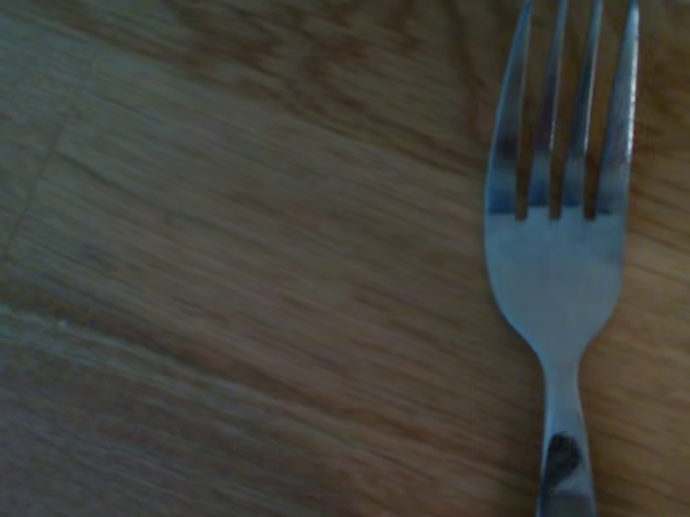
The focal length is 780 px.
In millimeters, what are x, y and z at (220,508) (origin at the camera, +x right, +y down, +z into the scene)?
(-25, 51, 161)

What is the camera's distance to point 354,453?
0.161m

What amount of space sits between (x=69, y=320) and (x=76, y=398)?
0.66 inches

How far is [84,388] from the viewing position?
16.7cm

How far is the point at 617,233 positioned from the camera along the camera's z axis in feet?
0.540

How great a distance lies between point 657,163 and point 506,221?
0.118ft

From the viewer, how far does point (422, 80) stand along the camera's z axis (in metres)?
0.177

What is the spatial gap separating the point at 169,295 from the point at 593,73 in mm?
106

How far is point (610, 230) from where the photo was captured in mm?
165

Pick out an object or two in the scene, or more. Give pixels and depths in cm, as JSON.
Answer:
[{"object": "slim silvery fork", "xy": [556, 277], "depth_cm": 16.3}]

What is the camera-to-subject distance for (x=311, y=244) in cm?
17.1

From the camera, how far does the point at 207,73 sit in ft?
0.590

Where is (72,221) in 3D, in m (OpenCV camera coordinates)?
(-0.059, -0.008, 0.174)

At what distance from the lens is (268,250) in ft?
0.561
